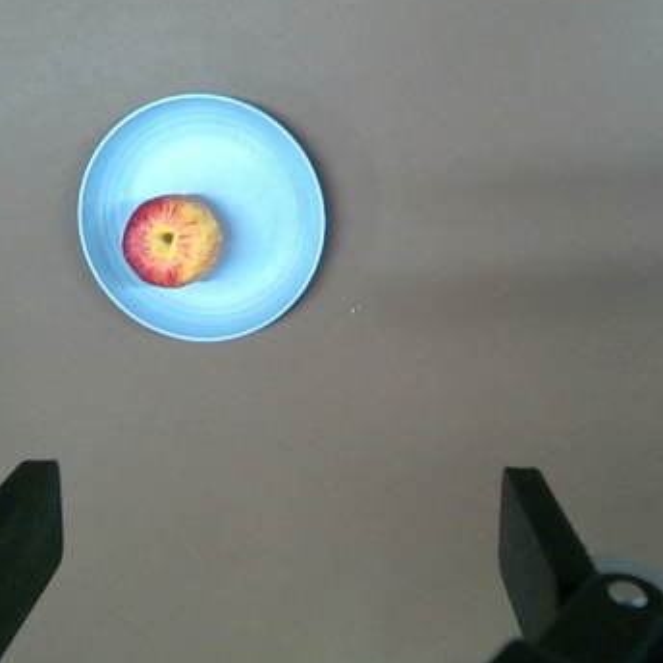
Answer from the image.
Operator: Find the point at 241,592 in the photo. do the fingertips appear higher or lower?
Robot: Higher
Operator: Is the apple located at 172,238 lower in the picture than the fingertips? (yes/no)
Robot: No
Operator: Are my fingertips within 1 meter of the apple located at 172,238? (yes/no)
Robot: Yes
